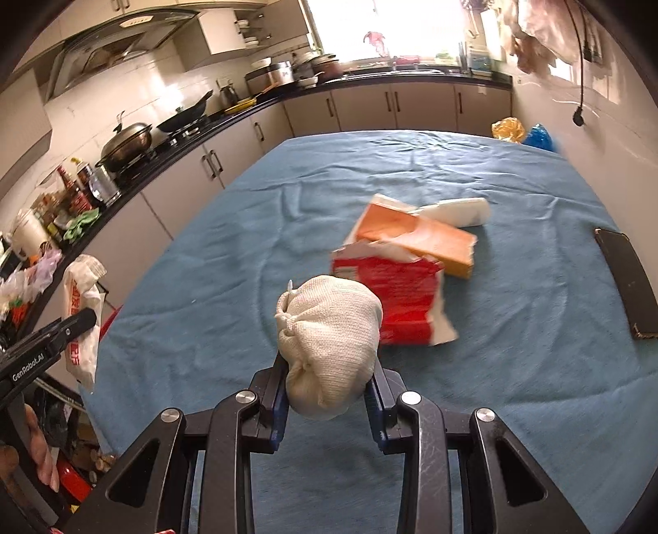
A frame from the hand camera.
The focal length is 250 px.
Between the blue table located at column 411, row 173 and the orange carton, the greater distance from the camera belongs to the blue table.
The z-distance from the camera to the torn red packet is seven inches.
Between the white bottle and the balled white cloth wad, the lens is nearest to the balled white cloth wad.
